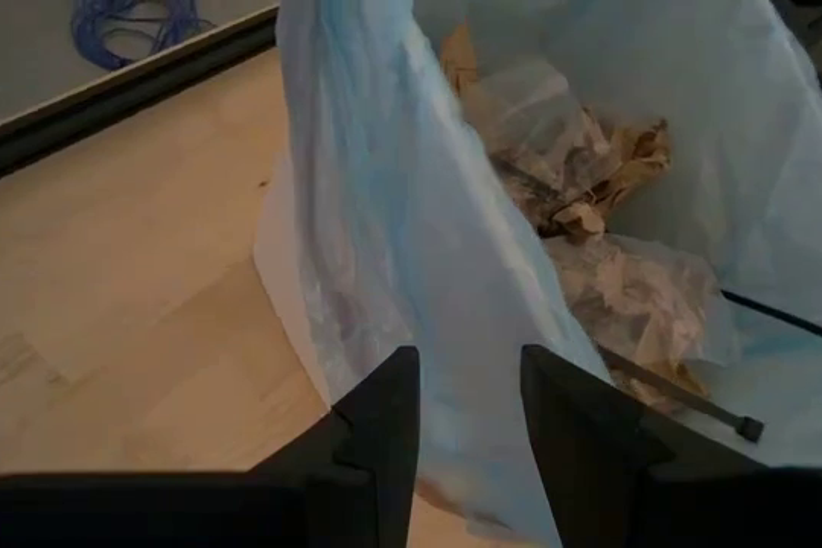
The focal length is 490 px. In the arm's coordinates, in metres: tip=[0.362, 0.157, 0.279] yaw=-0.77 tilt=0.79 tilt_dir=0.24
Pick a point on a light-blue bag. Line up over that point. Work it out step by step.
Light-blue bag: pixel (425, 268)
Going straight down, the gripper lands at: (259, 409)
Error right in the image ≈ -0.005 m (as if seen from straight overhead; perspective puts the point's pixel right of the landing spot)
Error up in the image ≈ 0.026 m
Image right, in the arm's axes = (cos(yaw), sin(yaw)) = (cos(-0.77), sin(-0.77)) = (0.718, -0.696)
Image up, in the arm's axes = (-sin(yaw), cos(yaw)) = (0.696, 0.718)
Move = error right × image right + error up × image up = -0.005 × (0.718, -0.696) + 0.026 × (0.696, 0.718) = (0.015, 0.022) m
Target = tip + move = (0.362, 0.157) + (0.015, 0.022) = (0.377, 0.179) m
Distance to move = √(0.015² + 0.022²) = 0.027 m
Already lined up (within 0.02 m)? 0.027 ≥ 0.02, so no
